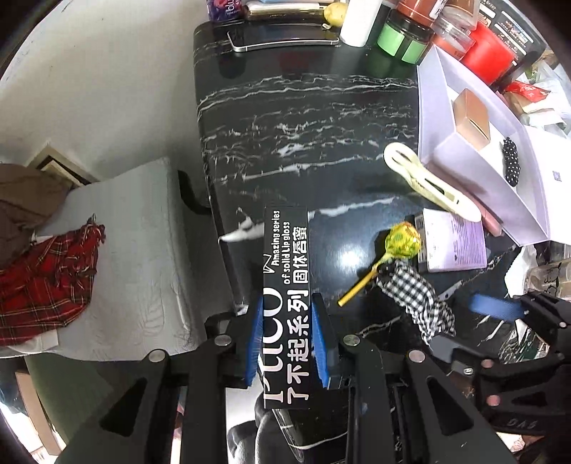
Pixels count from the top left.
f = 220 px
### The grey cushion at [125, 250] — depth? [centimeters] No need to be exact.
41 cm

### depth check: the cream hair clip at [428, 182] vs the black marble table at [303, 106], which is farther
The black marble table

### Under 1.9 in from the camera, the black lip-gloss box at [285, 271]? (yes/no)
No

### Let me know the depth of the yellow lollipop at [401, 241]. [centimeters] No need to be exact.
14 cm

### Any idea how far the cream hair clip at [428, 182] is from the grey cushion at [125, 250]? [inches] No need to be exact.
22 in

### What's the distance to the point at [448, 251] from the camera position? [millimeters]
143 mm

